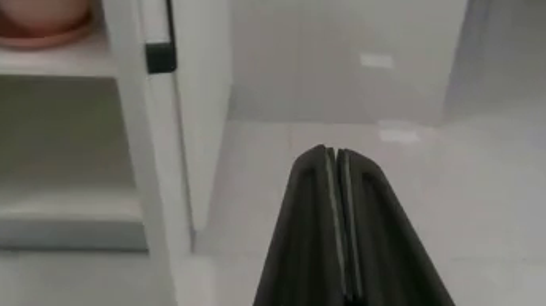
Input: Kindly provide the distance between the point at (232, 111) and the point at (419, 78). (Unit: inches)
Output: 20.9 in
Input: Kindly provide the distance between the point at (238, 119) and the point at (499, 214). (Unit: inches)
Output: 29.7 in
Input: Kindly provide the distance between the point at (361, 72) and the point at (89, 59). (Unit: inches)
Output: 31.4 in
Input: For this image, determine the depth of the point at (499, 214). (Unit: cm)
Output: 110.5 cm
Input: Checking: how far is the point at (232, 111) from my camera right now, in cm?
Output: 149.7 cm
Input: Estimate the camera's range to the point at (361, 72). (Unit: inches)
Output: 55.5 in
